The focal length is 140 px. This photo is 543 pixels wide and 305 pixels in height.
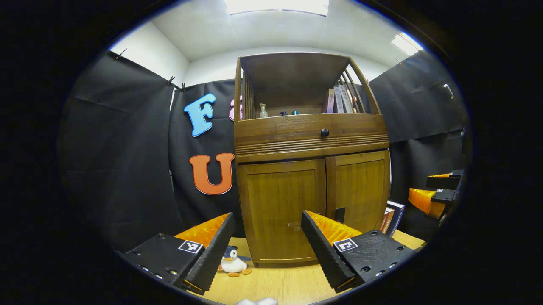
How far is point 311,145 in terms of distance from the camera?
37.9 centimetres

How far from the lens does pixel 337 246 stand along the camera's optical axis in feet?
0.200

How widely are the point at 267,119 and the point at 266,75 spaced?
416 mm

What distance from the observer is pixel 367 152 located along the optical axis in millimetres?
369

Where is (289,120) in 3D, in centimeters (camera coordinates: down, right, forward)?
(-11.7, 6.3, 39.4)

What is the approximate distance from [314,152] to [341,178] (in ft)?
0.415

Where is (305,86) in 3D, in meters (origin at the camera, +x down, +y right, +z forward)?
(-0.467, 0.217, 0.699)

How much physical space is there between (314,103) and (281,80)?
272 mm

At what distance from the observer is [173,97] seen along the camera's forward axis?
0.774 meters

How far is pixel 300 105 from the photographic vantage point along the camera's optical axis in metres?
0.795

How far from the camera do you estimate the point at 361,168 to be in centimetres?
36.5

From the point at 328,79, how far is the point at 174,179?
120.3cm

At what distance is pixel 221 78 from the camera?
35.89 inches

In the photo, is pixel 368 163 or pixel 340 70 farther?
pixel 340 70

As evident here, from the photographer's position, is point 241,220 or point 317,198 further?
point 241,220

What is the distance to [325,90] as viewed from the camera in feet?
2.327

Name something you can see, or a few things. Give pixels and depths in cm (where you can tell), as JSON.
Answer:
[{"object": "small white plush penguin", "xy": [233, 263]}, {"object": "brown wooden double-door shoe cabinet", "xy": [311, 170], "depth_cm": 38.2}, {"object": "round black knob", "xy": [325, 132], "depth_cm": 37.2}, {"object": "small pump bottle", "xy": [263, 111], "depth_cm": 70.9}, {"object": "pale wooden floor", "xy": [275, 284]}]

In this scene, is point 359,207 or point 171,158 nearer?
point 359,207
